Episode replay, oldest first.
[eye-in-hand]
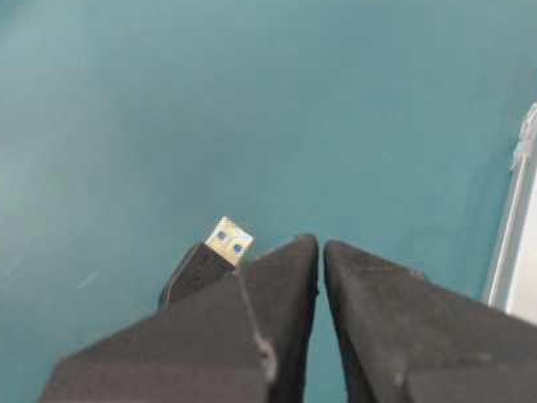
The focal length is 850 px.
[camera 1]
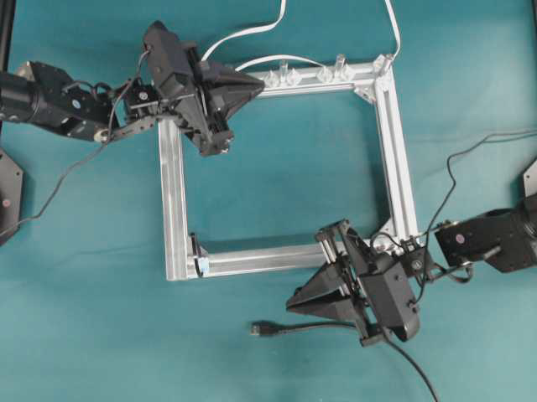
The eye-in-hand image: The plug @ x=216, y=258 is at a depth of 25.3cm.
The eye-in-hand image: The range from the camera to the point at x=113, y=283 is 25.3cm.
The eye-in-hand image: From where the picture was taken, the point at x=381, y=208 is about 29.1cm away.
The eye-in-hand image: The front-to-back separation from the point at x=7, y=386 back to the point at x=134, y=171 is 5.3cm.
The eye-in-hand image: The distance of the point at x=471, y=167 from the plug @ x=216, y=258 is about 11.1cm.
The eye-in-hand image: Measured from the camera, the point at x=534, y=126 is 30.2cm away.
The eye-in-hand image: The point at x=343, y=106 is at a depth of 31.7cm.
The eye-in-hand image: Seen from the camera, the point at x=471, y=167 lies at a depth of 31.0cm.
